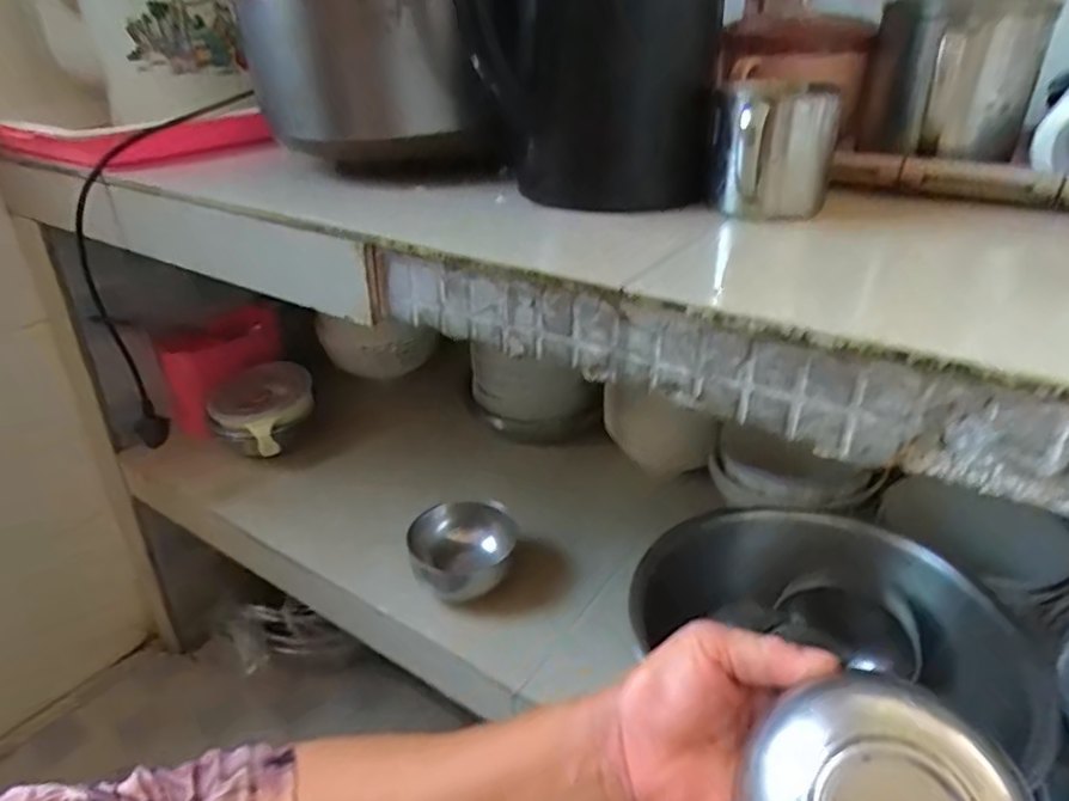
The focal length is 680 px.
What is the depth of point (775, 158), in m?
0.440
